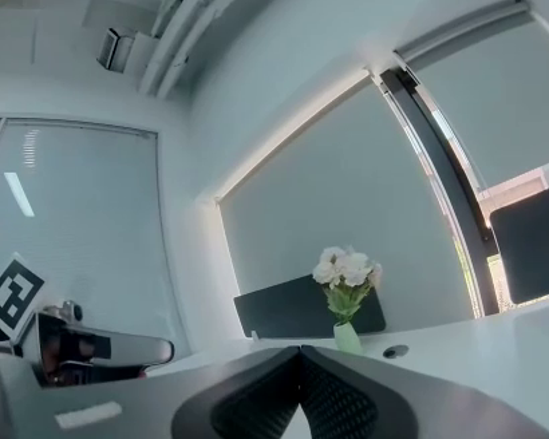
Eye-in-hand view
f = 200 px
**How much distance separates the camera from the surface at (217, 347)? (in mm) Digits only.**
1006

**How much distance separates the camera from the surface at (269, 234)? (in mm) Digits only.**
1090

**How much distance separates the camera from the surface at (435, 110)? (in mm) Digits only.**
615

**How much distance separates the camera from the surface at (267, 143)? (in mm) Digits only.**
1097

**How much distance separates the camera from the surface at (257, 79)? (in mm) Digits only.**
1032

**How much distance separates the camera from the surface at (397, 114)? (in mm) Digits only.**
640

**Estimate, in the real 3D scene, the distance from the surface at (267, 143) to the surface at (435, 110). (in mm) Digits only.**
818

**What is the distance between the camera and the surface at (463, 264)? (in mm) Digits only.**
457

